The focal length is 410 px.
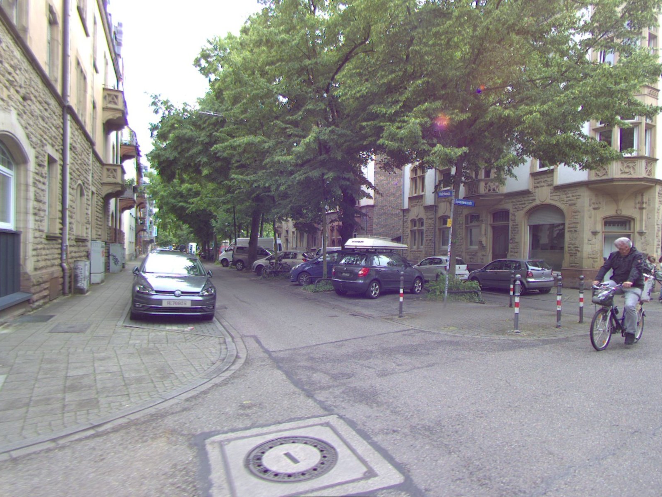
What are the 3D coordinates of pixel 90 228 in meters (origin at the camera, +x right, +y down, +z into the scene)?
(-10.80, -0.85, 18.35)

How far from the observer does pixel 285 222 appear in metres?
59.6

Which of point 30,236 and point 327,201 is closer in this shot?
point 30,236

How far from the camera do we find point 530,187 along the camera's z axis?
2041 cm

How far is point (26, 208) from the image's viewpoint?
30.1 feet

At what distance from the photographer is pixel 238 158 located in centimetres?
2652

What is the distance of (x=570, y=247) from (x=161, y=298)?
57.7 ft

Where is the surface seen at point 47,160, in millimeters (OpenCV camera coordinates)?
(-7924, -2352, 11424)

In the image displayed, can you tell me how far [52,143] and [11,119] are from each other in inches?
132

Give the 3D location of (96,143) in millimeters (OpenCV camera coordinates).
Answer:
(-11284, -4841, 19626)

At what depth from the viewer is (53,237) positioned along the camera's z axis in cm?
1152

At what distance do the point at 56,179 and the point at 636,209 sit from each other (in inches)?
854

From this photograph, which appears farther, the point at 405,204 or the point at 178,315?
the point at 405,204

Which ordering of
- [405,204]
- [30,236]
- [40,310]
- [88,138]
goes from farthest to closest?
[405,204] → [88,138] → [30,236] → [40,310]

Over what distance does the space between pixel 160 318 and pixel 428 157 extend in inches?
293

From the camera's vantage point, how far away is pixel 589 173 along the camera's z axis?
58.0 ft

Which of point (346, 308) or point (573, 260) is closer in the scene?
point (346, 308)

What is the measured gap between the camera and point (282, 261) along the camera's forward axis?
23.3m

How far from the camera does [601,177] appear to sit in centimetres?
1720

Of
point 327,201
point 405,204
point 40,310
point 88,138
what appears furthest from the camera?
point 405,204

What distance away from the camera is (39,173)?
10172mm

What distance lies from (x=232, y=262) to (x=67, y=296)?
72.7 feet

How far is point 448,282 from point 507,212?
1120 cm
